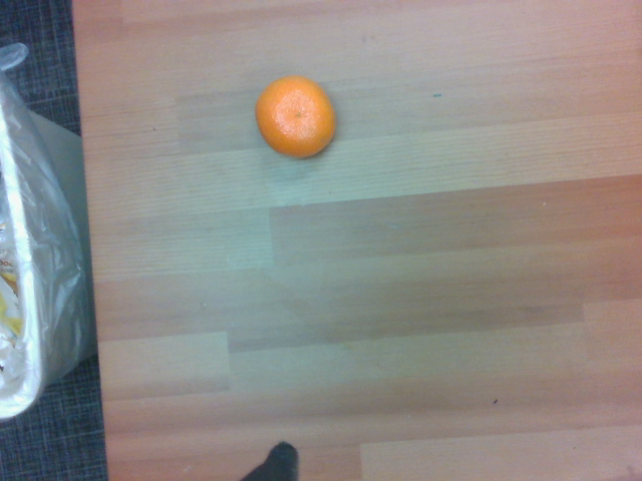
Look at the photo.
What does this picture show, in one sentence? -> It shows a view from above of an orange citrus fruit on a wooden table, with a bag-lined bin beside it on the left.
In three-dimensional space, how far apart are the white wastebasket @ column 25, row 291 and the surface at column 147, row 97? -> It comes to 16.1 cm.
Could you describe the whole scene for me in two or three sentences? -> A small orange citrus fruit sits on a light wooden tabletop with a striped plank pattern. To the left, beyond the table's edge, a white bin lined with a clear plastic bag holds some trash and stands on dark carpet. A dark tip, probably part of the gripper, pokes in at the bottom edge.
Not the pixel distance, the real one: how far is the surface at column 245, row 297 from the tangerine @ column 294, row 116? -> Just about 13.4 cm.
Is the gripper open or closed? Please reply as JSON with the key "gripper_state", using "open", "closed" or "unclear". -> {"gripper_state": "unclear"}
